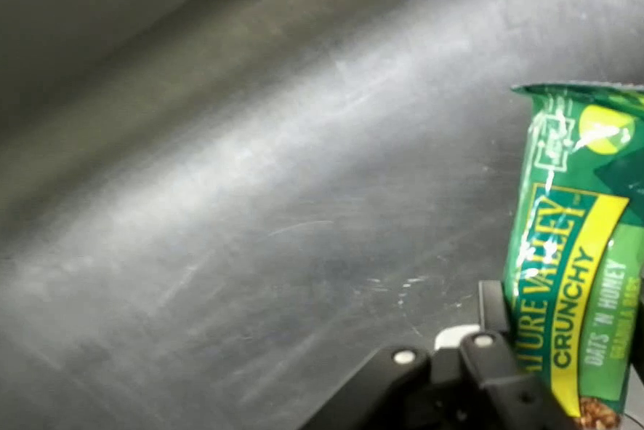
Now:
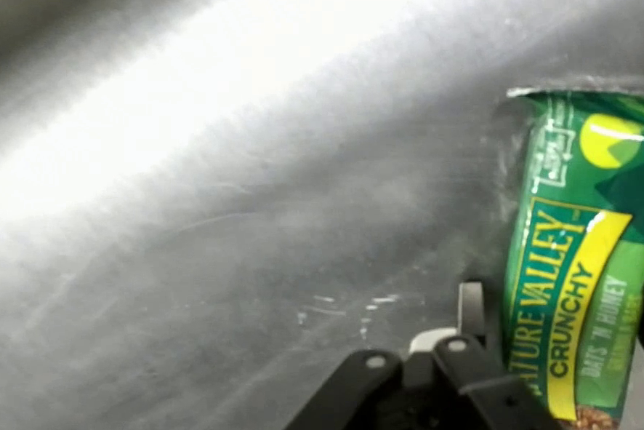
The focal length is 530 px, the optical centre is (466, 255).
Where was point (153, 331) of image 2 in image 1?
[249, 306]
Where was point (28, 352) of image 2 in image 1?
[159, 323]
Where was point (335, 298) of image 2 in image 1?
[381, 279]
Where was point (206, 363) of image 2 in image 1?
[287, 329]
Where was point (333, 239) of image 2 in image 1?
[380, 238]
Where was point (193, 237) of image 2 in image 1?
[282, 238]
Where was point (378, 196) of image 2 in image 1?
[412, 207]
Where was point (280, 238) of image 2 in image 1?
[344, 238]
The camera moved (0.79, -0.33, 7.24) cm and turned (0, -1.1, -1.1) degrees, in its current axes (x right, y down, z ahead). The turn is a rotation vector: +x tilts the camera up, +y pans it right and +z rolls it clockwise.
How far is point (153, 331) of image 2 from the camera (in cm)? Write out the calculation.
In image 1: (249, 306)
Lens distortion: small
Corrected for the turn = (249, 306) rotated by (0, 1.1, 1.1) degrees = (260, 302)
Shift in x = 260 − 153 = 107 px
Pixels from centre = 260 − 466 = -206 px
Depth = (focal length × move right − pixels from centre × move ahead) / shift = (530 × 0.79 − (-206) × 7.24) / 107 = (418.7 − (-1491.44)) / 107 = 1910.14 / 107 = 17.9 cm
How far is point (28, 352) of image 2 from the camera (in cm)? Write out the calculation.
In image 1: (159, 323)
Lens distortion: small
Corrected for the turn = (159, 323) rotated by (0, 1.1, 1.1) degrees = (171, 317)
Shift in x = 171 − 28 = 143 px
Pixels from centre = 171 − 466 = -295 px
Depth = (focal length × move right − pixels from centre × move ahead) / shift = (530 × 0.79 − (-295) × 7.24) / 143 = (418.7 − (-2135.8)) / 143 = 2554.5 / 143 = 17.9 cm
